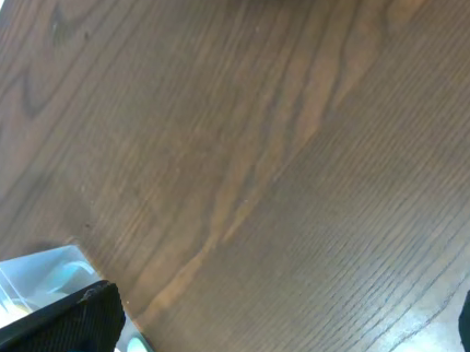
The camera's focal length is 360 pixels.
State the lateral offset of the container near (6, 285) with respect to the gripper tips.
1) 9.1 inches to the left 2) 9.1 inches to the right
1

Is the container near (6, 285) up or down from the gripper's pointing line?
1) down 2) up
1

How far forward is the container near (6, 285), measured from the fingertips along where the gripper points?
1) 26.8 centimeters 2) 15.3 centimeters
2

